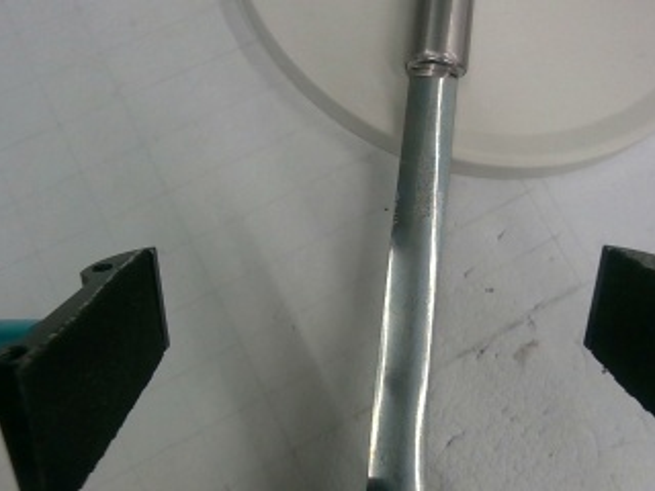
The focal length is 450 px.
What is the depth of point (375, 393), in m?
0.14
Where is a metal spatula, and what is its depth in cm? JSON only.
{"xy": [414, 297], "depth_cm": 14.3}
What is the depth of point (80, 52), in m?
0.16
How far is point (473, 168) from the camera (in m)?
0.16
